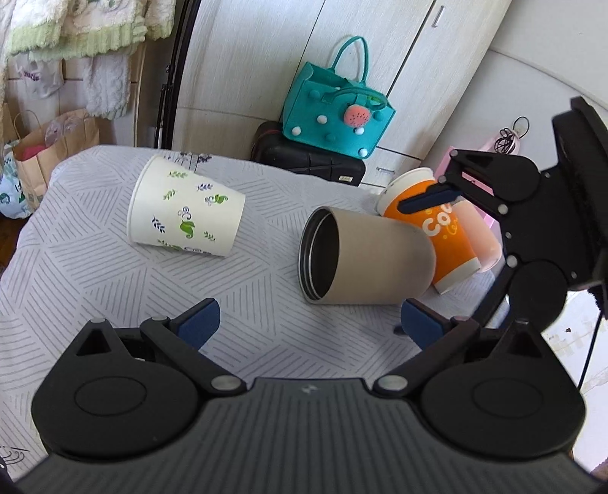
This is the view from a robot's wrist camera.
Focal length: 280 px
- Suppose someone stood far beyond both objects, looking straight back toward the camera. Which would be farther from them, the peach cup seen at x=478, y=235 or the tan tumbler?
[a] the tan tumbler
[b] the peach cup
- [a] the tan tumbler
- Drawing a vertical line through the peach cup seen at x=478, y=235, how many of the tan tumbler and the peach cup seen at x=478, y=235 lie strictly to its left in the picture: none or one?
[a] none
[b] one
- [b] one
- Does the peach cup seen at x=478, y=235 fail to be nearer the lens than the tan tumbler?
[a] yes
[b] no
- [a] yes
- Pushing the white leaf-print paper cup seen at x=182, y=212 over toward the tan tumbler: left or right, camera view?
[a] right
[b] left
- [a] right
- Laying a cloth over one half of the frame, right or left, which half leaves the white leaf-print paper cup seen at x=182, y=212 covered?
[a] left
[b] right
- [a] left
